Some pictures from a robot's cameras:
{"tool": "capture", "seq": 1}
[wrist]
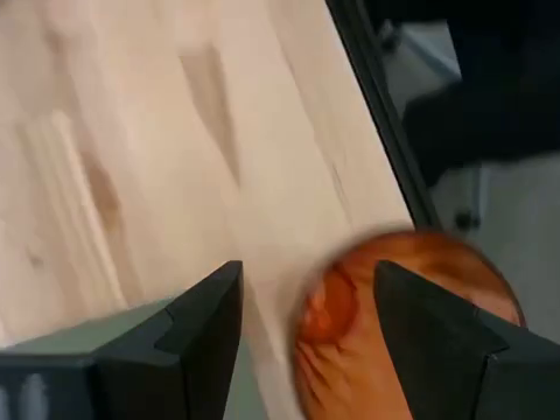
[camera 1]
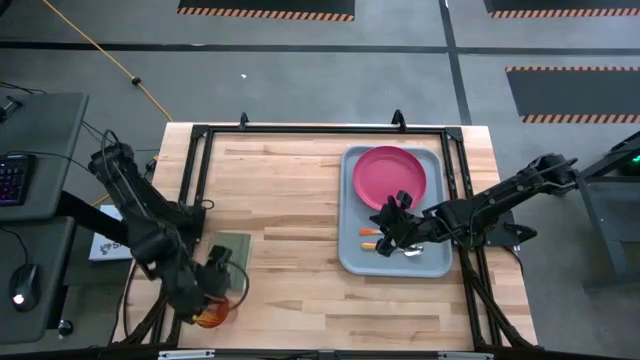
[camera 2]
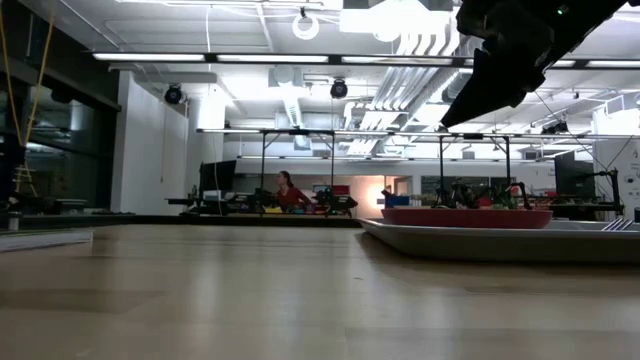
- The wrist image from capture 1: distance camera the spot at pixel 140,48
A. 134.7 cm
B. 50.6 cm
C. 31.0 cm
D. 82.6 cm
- C. 31.0 cm
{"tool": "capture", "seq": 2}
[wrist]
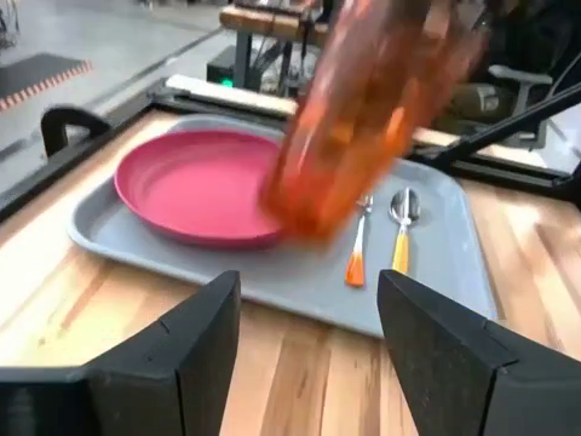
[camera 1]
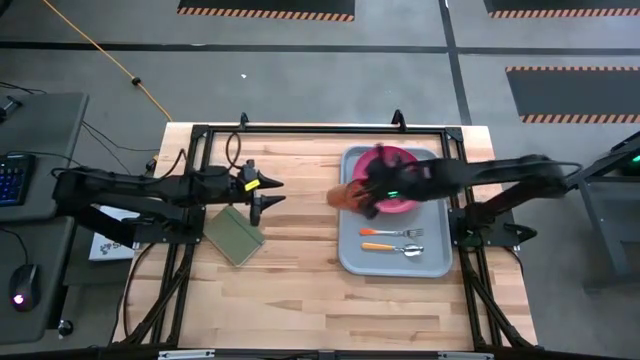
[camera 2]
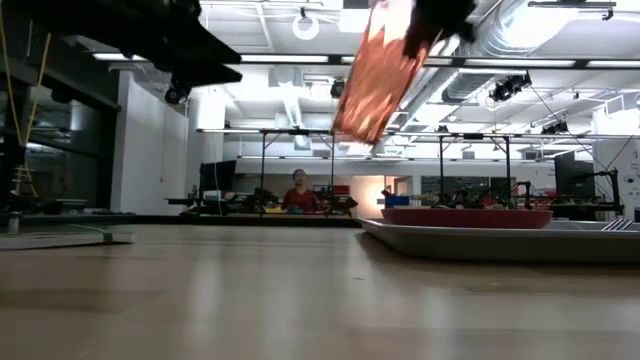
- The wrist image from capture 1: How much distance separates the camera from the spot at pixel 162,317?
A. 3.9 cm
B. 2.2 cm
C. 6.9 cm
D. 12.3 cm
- C. 6.9 cm
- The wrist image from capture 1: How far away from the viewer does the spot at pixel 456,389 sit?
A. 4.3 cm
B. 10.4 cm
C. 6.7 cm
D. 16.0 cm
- C. 6.7 cm
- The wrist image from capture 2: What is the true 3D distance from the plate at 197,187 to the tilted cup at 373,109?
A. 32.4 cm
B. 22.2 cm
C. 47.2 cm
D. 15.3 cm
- A. 32.4 cm
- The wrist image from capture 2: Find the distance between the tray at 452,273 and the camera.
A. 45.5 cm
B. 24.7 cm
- A. 45.5 cm
